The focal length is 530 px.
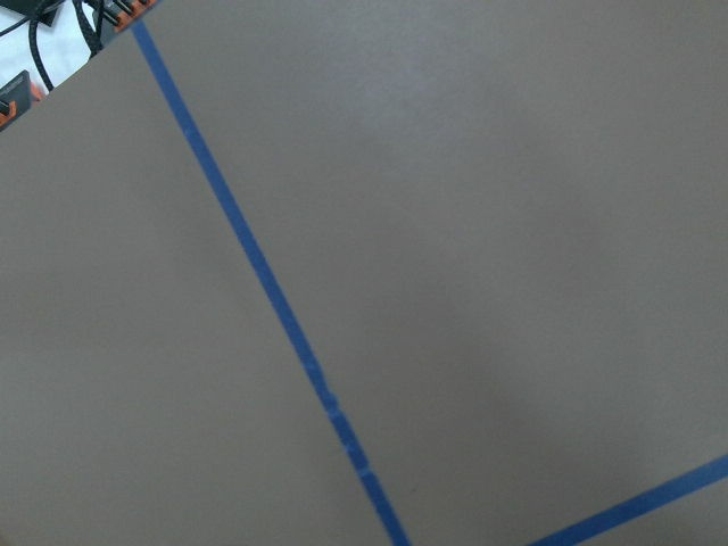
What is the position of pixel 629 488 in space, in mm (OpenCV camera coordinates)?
(137, 113, 273)

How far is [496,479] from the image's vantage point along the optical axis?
0.289 m

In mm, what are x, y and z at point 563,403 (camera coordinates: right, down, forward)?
(106, 71, 281)

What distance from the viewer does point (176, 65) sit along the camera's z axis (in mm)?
340

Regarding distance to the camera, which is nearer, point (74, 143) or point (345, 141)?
point (345, 141)

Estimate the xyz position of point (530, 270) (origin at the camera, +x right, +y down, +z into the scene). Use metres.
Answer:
(0.090, -0.001, 0.287)

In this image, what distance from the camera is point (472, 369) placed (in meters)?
0.293

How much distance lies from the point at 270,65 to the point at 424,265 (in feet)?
0.514

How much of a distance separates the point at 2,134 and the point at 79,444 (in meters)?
0.224

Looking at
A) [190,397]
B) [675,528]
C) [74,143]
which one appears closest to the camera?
[675,528]

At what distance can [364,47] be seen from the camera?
31.1 centimetres

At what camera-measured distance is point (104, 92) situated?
353 mm

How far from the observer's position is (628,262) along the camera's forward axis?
0.903 ft

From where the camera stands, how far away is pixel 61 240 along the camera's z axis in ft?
1.177

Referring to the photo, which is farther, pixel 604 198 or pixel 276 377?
pixel 276 377

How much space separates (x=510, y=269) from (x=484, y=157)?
6.4 centimetres

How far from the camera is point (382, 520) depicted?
0.303m

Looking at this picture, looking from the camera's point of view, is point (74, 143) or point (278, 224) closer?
point (278, 224)

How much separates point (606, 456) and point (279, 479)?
186 millimetres

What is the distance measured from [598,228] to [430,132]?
106mm

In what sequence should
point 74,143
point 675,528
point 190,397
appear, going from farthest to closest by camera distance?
point 74,143 > point 190,397 > point 675,528

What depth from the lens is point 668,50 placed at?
0.894ft

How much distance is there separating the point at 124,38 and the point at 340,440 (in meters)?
0.297
